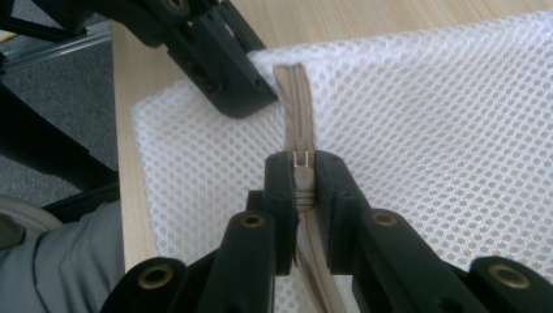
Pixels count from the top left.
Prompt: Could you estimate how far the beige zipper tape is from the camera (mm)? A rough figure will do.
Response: 105

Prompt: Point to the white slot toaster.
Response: No white slot toaster visible.

